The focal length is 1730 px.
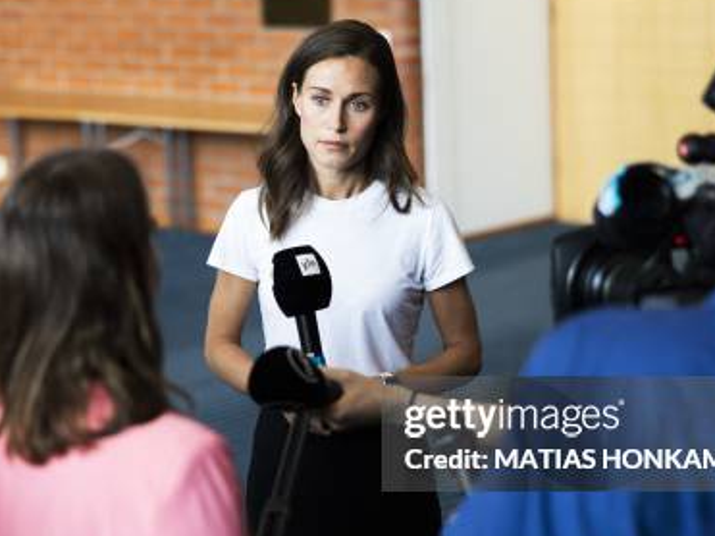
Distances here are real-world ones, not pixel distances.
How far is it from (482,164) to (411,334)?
17.4 feet

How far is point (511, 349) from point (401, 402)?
12.6 feet

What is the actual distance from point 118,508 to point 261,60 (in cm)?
667

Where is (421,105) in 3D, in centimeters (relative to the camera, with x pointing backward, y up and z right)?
(-774, 72, 28)

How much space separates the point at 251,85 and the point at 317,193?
556 centimetres

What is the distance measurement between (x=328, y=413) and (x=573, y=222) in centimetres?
603

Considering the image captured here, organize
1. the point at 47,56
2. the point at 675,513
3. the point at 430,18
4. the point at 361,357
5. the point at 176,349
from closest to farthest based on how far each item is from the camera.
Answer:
the point at 675,513 < the point at 361,357 < the point at 176,349 < the point at 430,18 < the point at 47,56

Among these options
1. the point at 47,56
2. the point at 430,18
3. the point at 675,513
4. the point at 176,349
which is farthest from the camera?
the point at 47,56

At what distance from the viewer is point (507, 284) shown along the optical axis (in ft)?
23.9

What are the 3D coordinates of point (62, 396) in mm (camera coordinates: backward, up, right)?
(-1627, -121, -279)

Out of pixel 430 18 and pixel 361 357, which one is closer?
pixel 361 357

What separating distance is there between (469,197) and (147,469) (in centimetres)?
644

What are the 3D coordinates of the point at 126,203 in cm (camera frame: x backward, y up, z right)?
(-164, 6, -22)

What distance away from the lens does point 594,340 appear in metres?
1.46

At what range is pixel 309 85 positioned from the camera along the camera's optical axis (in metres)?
2.72

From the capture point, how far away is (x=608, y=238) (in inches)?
69.5

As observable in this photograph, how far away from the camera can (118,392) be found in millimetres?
1626

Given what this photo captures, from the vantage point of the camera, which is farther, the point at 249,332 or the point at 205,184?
the point at 205,184

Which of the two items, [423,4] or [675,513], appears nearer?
[675,513]

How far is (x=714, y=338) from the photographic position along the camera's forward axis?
145 centimetres

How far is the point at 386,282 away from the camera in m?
2.68

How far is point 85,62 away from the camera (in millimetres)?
8935

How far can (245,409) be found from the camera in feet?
18.6
